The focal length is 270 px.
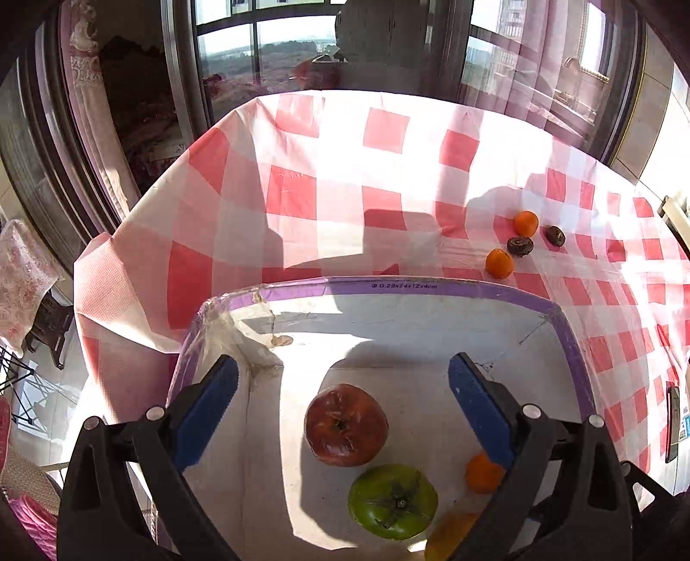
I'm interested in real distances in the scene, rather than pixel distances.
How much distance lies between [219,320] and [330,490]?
174 mm

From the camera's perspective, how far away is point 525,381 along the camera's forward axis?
7.07 inches

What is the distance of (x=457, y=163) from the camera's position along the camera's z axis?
350mm

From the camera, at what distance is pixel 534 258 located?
0.353 meters

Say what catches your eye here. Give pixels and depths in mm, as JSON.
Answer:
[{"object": "wrinkled red apple", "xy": [345, 424], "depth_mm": 166}, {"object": "small orange", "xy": [482, 472], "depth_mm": 163}, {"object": "green tomato", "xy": [392, 500], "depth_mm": 136}, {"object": "red-and-white checked cloth", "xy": [293, 199], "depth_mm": 290}]

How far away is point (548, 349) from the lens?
157 millimetres

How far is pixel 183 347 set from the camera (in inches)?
5.12

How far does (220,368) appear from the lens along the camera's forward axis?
0.310 feet

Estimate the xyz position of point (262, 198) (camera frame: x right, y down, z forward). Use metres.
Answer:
(-0.087, -0.091, 0.270)

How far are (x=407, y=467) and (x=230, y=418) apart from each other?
0.143 metres

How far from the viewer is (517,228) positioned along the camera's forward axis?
373 mm

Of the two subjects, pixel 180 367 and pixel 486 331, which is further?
pixel 486 331

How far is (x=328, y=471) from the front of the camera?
19.3cm

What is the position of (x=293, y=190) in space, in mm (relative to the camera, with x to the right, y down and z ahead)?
(-58, -106, 290)

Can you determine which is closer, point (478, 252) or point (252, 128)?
point (252, 128)

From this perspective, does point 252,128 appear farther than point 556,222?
No

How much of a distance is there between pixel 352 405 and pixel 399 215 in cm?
25.0

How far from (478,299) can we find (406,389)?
126 millimetres
